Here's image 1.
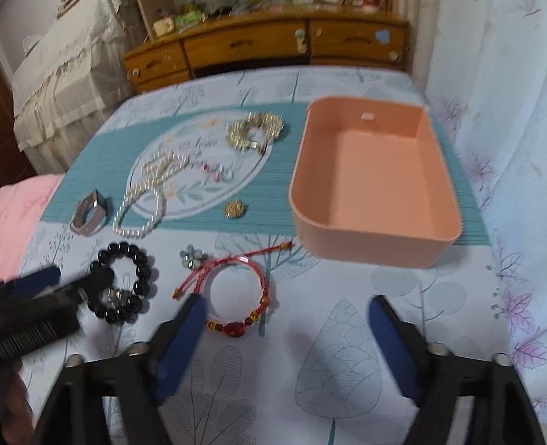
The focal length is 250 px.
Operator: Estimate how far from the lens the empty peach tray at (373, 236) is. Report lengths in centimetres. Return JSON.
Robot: {"value_cm": 15.3}
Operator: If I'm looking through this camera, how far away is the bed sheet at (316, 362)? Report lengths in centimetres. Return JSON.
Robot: {"value_cm": 15.0}
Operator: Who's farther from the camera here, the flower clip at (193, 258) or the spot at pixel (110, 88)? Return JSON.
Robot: {"value": "spot at pixel (110, 88)"}
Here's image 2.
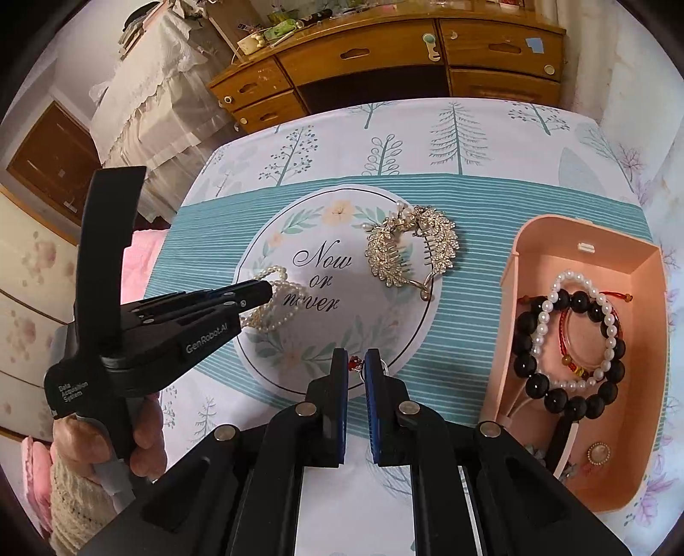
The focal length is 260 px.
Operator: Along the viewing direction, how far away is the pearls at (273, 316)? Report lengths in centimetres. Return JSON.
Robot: {"value_cm": 22.5}
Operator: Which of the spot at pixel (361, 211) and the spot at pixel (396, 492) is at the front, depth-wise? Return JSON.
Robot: {"value": "spot at pixel (396, 492)"}
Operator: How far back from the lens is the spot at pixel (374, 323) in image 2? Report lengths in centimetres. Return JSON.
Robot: {"value_cm": 19.2}
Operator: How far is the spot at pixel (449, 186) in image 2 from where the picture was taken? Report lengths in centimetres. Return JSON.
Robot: {"value_cm": 21.2}
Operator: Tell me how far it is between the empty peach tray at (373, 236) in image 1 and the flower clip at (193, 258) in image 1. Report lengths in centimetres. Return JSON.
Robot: {"value_cm": 14.9}
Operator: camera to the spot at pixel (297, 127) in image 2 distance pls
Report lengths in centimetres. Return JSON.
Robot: {"value_cm": 33.7}
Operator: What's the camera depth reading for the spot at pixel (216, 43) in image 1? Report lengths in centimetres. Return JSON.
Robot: {"value_cm": 76.4}
